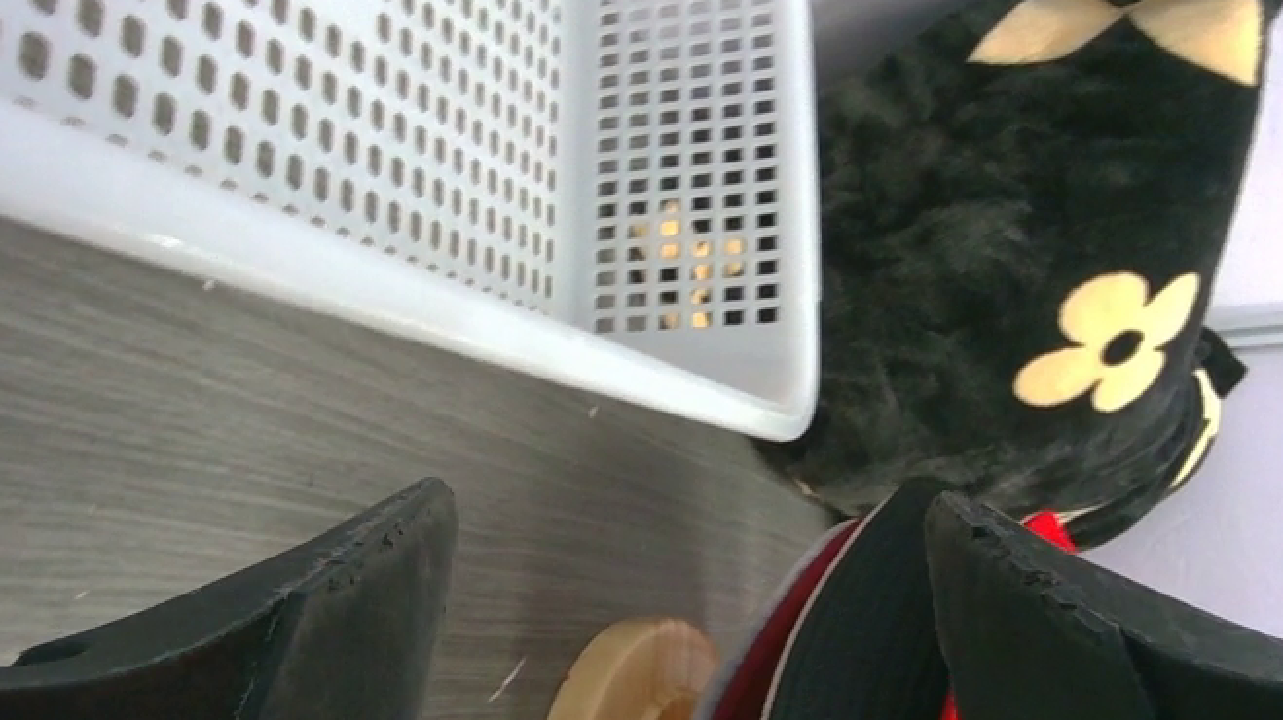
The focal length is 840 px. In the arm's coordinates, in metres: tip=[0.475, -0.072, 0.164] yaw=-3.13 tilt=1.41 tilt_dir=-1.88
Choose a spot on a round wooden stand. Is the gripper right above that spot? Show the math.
Round wooden stand: at (623, 705)
Spot straight below the gripper: (180, 562)
Gap right in the image ~ 0.189 m
Gap up in the image ~ -0.033 m
Image right, in the arm's axes = (cos(yaw), sin(yaw)) = (cos(-3.13), sin(-3.13)) = (-1.000, -0.012)
Image up, in the arm's axes = (-sin(yaw), cos(yaw)) = (0.012, -1.000)
Move = gap right * image right + gap up * image up = 0.189 * (-1.000, -0.012) + (-0.033) * (0.012, -1.000) = (-0.189, 0.031) m
Goal = tip + move = (0.475, -0.072) + (-0.189, 0.031) = (0.286, -0.041) m
Length of the move = sqrt((-0.189)**2 + 0.031**2) = 0.192 m
Lined up (within 0.02 m)? 0.192 >= 0.02, so no
